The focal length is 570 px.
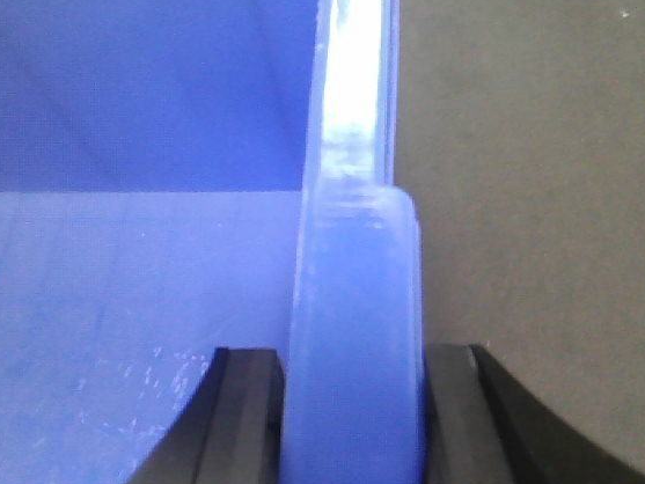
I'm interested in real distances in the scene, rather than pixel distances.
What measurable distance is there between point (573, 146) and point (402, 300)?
545mm

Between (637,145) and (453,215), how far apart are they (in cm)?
21.0

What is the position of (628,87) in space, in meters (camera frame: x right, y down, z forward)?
(0.330, -0.167, 0.612)

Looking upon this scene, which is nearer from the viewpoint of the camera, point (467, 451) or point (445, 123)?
point (467, 451)

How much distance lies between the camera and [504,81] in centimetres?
64.1

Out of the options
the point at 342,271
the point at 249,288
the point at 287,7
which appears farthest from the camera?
the point at 249,288

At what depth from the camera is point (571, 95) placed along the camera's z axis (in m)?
0.619

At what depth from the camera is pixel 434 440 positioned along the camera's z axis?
0.092m

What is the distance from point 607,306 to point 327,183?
0.439 meters

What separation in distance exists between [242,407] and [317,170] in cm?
4.7

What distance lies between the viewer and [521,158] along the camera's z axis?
57.9 centimetres

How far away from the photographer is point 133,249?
31.5 centimetres

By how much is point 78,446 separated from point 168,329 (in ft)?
0.212

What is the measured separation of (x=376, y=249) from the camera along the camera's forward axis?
0.107 metres

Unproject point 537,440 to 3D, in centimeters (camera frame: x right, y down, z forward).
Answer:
(3.0, 2.8, 8.0)

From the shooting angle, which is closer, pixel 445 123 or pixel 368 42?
pixel 368 42

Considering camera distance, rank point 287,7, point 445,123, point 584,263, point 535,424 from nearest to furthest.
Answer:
point 535,424
point 287,7
point 584,263
point 445,123

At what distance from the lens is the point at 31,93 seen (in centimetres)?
26.2

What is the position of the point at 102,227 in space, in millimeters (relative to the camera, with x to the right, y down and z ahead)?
(-122, -8, 323)

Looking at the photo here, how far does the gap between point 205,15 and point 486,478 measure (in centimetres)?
19.8

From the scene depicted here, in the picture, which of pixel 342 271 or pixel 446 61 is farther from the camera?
pixel 446 61

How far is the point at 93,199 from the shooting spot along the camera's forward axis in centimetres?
33.0

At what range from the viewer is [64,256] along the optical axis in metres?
0.318
